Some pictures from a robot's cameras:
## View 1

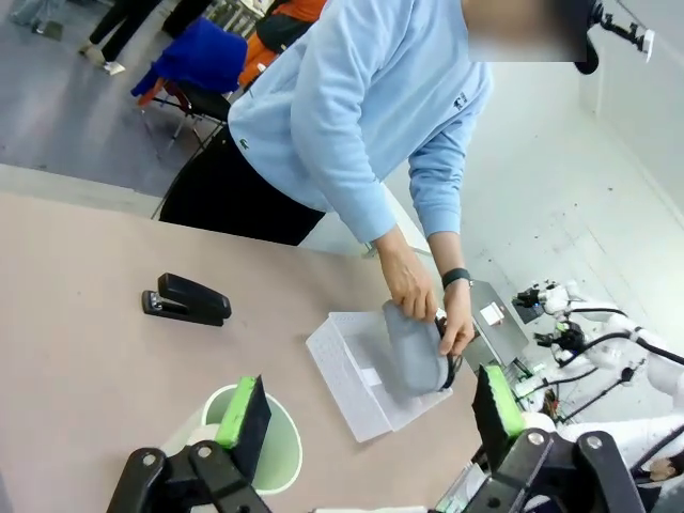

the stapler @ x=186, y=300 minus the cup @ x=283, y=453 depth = 0.166 m
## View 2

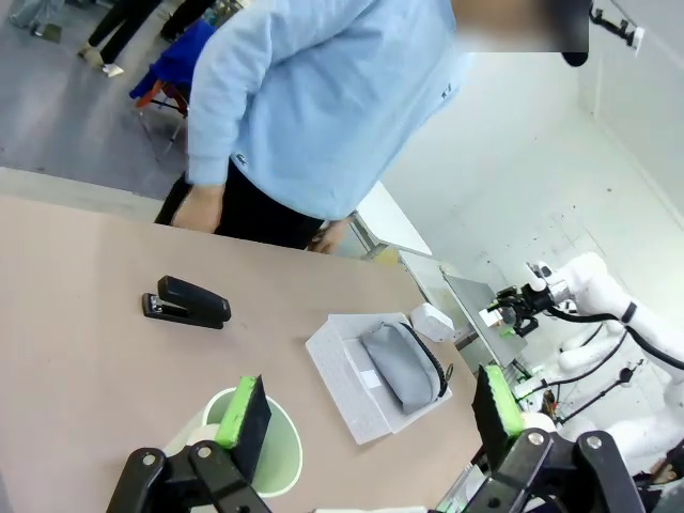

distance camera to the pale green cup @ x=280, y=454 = 0.288 m
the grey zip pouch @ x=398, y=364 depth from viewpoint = 0.740 m
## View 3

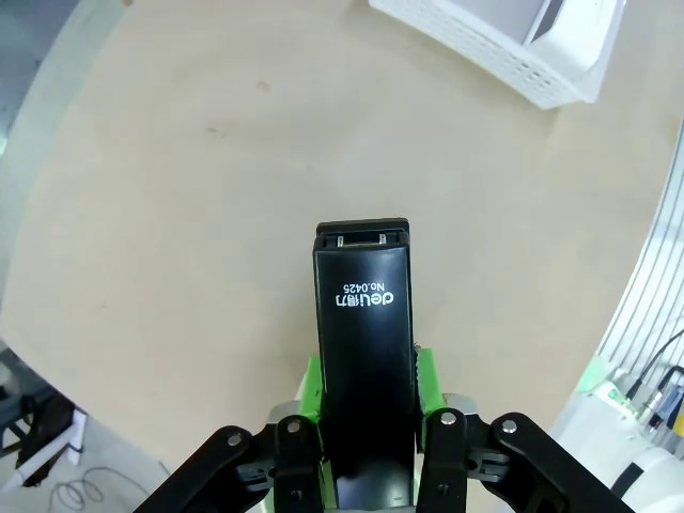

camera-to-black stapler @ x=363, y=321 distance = 0.112 m
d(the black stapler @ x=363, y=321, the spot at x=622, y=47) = 0.450 m
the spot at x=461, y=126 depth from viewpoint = 0.315 m
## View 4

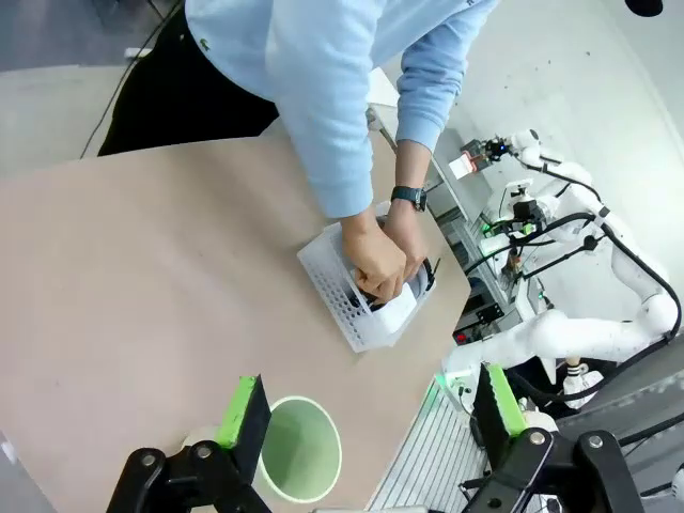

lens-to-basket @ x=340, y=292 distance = 0.604 m
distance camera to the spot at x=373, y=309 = 0.607 m
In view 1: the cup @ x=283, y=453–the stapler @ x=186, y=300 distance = 0.245 m
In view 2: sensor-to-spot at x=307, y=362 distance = 0.615 m
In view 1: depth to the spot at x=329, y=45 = 0.520 m
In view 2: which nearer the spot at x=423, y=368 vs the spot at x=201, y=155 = The spot at x=201, y=155
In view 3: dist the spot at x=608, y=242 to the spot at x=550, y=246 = 0.074 m
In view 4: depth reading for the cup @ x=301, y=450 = 0.327 m
